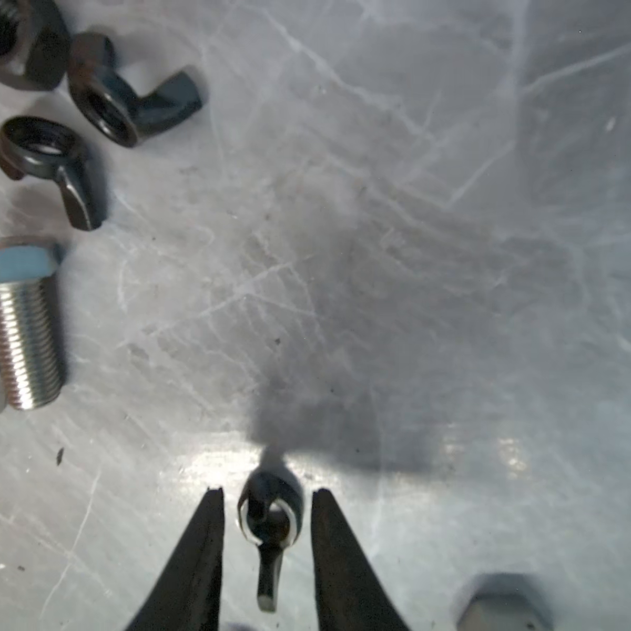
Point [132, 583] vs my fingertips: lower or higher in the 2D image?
Lower.
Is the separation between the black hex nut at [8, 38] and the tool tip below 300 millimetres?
Yes.
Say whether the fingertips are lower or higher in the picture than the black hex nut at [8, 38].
Lower.
